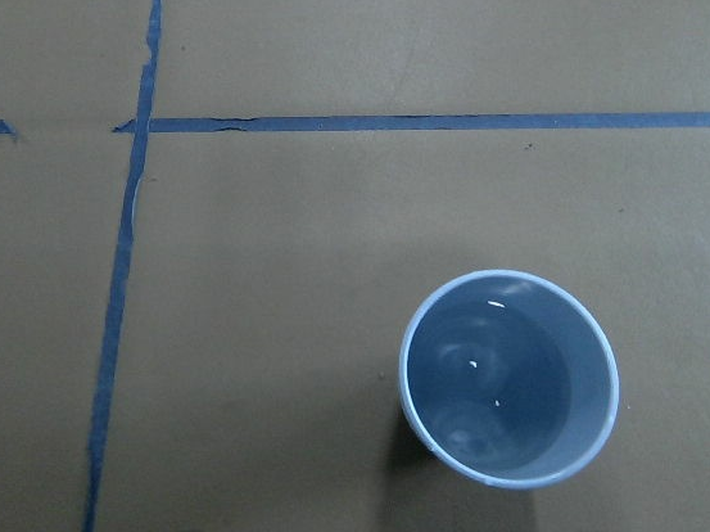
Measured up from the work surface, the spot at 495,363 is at 1.7 cm.
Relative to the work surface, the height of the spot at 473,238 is 0.0 cm.
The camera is 33.1 cm above the work surface.
